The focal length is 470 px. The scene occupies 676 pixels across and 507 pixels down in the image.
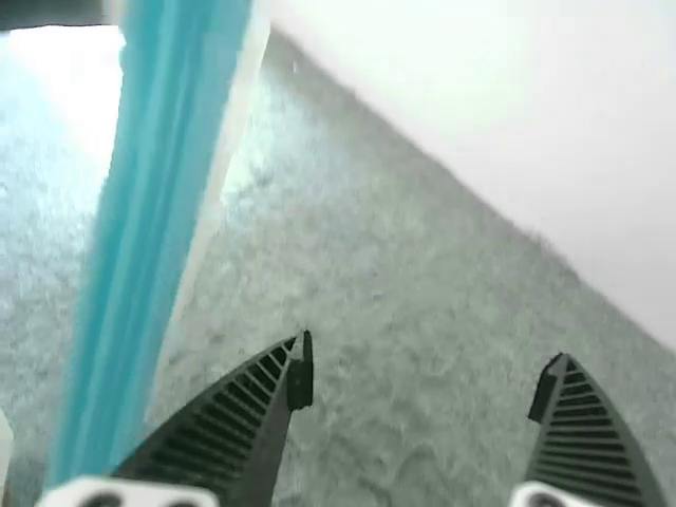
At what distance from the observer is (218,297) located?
35.7 cm

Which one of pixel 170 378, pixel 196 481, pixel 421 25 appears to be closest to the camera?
pixel 196 481

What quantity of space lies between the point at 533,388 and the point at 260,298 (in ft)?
0.731

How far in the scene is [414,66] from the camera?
1.860 ft

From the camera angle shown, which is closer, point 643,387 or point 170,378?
point 170,378

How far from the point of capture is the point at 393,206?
482 millimetres

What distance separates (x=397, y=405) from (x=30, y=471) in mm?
220

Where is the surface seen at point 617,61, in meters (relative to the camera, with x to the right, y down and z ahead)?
(0.239, -0.170, 0.423)

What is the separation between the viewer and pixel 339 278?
398 millimetres

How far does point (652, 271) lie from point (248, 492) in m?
0.482

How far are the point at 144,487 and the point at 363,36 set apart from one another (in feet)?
2.014

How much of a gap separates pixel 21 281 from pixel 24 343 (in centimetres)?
5.2

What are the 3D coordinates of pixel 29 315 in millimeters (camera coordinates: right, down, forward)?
(-210, 40, 315)

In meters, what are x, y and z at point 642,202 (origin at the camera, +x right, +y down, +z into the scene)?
(0.274, -0.048, 0.445)

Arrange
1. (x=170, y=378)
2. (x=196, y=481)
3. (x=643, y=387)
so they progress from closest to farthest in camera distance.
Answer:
(x=196, y=481) < (x=170, y=378) < (x=643, y=387)

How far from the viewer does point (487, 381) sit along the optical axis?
0.363 metres

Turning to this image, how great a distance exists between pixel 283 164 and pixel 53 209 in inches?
8.14

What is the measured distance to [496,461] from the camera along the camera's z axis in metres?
0.323

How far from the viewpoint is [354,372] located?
1.122 feet

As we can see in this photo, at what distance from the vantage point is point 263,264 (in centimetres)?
38.9

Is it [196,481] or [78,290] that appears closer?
[196,481]

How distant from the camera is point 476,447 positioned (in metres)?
0.326

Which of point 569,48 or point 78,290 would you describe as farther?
point 569,48
